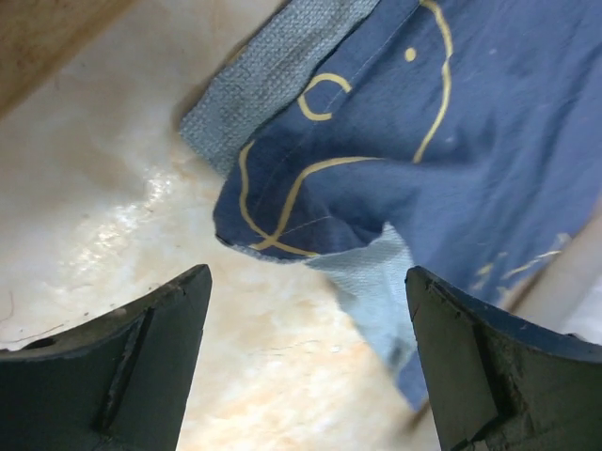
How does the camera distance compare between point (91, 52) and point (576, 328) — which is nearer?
point (91, 52)

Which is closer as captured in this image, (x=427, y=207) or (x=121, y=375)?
(x=121, y=375)

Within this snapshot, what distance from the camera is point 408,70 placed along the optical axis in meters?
0.211

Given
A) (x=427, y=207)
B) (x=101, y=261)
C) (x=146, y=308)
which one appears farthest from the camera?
(x=427, y=207)

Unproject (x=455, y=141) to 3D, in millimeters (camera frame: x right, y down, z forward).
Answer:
(118, -61, 262)

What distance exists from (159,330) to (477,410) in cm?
8.2

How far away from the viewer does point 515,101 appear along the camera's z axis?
0.951 ft

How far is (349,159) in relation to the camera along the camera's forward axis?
214 mm

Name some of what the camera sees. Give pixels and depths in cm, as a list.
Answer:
- shiny counter (132, 197): 16.8 cm

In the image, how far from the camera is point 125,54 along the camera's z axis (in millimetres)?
142

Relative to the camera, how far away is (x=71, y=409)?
6.3cm

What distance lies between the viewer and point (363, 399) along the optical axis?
1.370 ft

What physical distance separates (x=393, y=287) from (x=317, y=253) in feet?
0.394

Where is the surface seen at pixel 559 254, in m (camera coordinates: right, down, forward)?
(0.434, 0.049, 0.577)

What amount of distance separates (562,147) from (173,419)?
440mm

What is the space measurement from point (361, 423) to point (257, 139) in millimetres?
406

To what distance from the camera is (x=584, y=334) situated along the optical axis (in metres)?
0.507

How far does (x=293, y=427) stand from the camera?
0.353m
